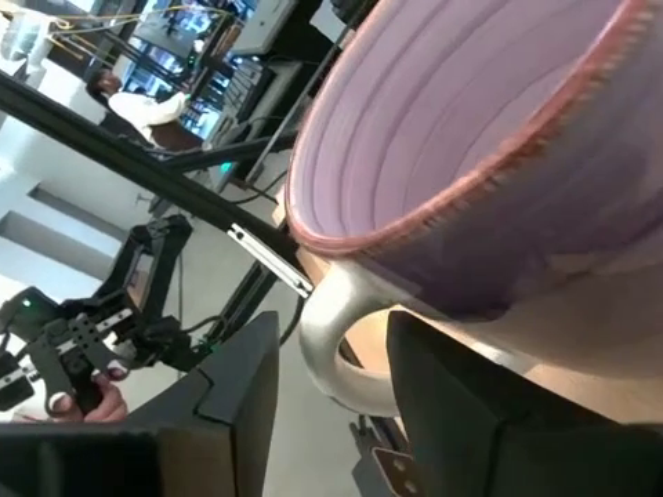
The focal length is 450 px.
Shift needed to aim at the lilac mug, excluding any forward motion? Measure in metres. Round it. Reply in plain English.

Go 0.02 m right and 0.04 m up.

